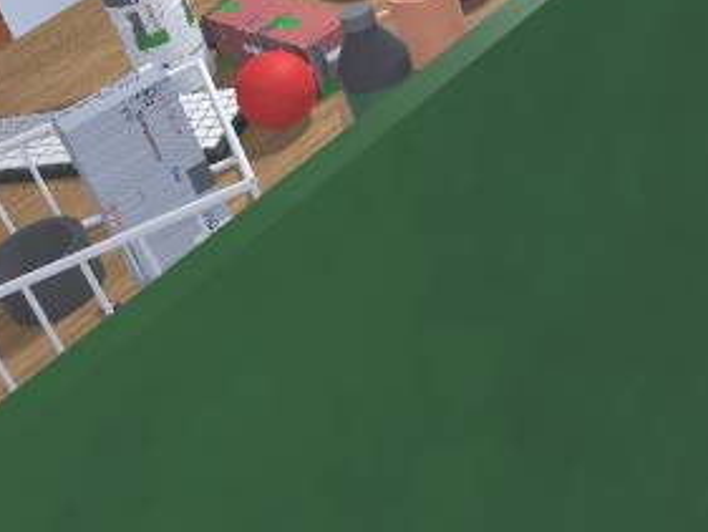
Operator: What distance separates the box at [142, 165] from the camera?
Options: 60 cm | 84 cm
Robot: 84 cm
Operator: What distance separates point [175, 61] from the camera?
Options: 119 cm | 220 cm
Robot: 119 cm
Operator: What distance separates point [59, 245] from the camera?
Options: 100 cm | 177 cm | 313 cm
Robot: 100 cm
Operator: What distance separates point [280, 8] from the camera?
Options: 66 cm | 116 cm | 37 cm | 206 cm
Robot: 116 cm
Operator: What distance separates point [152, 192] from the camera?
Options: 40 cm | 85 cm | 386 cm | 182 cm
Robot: 85 cm
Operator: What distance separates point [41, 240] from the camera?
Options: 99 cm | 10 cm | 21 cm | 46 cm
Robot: 99 cm
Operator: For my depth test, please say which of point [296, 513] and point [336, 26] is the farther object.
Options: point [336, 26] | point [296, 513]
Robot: point [336, 26]
